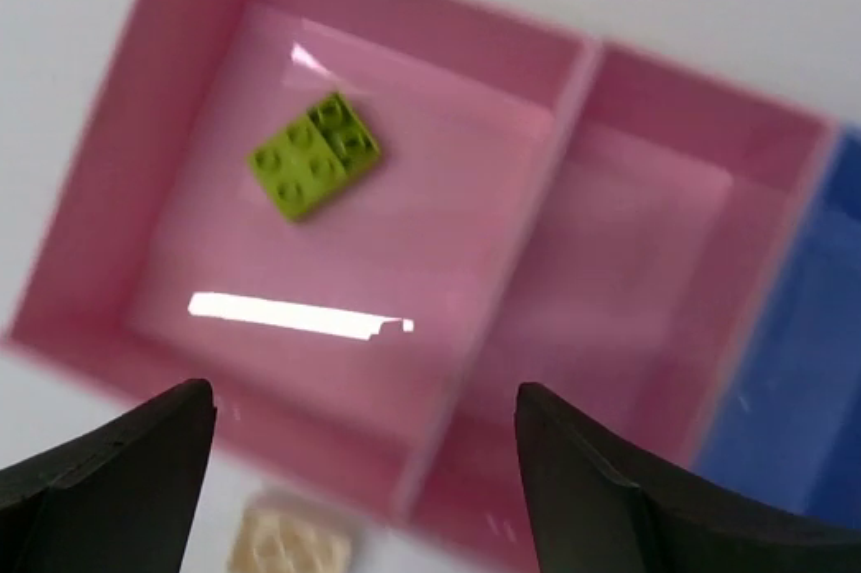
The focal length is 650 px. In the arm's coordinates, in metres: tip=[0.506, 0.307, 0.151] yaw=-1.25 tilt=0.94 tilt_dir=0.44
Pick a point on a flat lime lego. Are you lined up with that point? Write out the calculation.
Flat lime lego: pixel (318, 153)
Going straight down, the gripper lands at: (421, 375)
Gap right in the picture ≈ -0.038 m
Gap up in the picture ≈ 0.089 m
Picture right, in the arm's axes = (cos(yaw), sin(yaw)) = (cos(-1.25), sin(-1.25)) = (0.315, -0.949)
Picture up, in the arm's axes = (-sin(yaw), cos(yaw)) = (0.949, 0.315)
Move = gap right × picture right + gap up × picture up = -0.038 × (0.315, -0.949) + 0.089 × (0.949, 0.315) = (0.072, 0.064) m
Target = tip + move = (0.506, 0.307) + (0.072, 0.064) = (0.578, 0.371) m
Distance to move = √(0.072² + 0.064²) = 0.096 m
Lined up (within 0.02 m)? 0.096 ≥ 0.02, so no
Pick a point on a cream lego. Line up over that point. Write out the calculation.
Cream lego: pixel (292, 549)
Going straight down, the gripper lands at: (421, 375)
Gap right in the picture ≈ -0.051 m
Gap up in the picture ≈ -0.070 m
Picture right, in the arm's axes = (cos(yaw), sin(yaw)) = (cos(-1.25), sin(-1.25)) = (0.315, -0.949)
Picture up, in the arm's axes = (-sin(yaw), cos(yaw)) = (0.949, 0.315)
Move = gap right × picture right + gap up × picture up = -0.051 × (0.315, -0.949) + (-0.070) × (0.949, 0.315) = (-0.082, 0.026) m
Target = tip + move = (0.506, 0.307) + (-0.082, 0.026) = (0.424, 0.333) m
Distance to move = √((-0.082)² + 0.026²) = 0.086 m
Lined up before moving (within 0.02 m)? 0.086 ≥ 0.02, so no
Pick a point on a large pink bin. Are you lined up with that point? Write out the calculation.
Large pink bin: pixel (94, 237)
Going straight down, the gripper lands at: (421, 375)
Gap right in the picture ≈ -0.119 m
Gap up in the picture ≈ 0.053 m
Picture right, in the arm's axes = (cos(yaw), sin(yaw)) = (cos(-1.25), sin(-1.25)) = (0.315, -0.949)
Picture up, in the arm's axes = (-sin(yaw), cos(yaw)) = (0.949, 0.315)
Move = gap right × picture right + gap up × picture up = -0.119 × (0.315, -0.949) + 0.053 × (0.949, 0.315) = (0.013, 0.130) m
Target = tip + move = (0.506, 0.307) + (0.013, 0.130) = (0.519, 0.437) m
Distance to move = √(0.013² + 0.130²) = 0.131 m
Lined up (within 0.02 m)? 0.131 ≥ 0.02, so no
